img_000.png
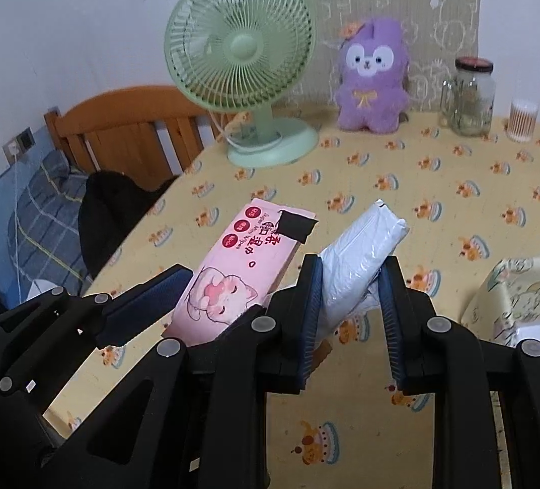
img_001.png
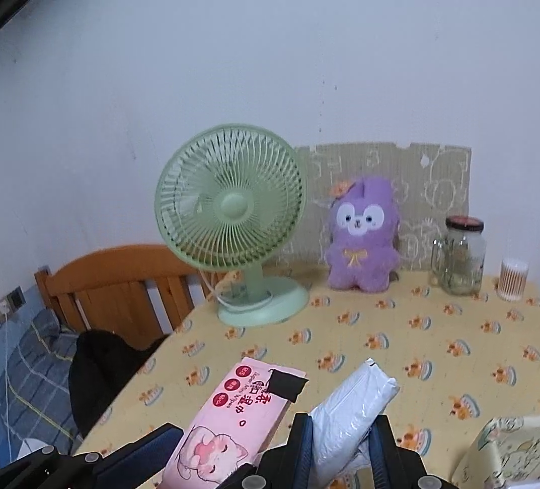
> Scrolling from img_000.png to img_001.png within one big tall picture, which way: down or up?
Up.
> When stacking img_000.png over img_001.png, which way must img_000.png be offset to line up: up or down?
Down.
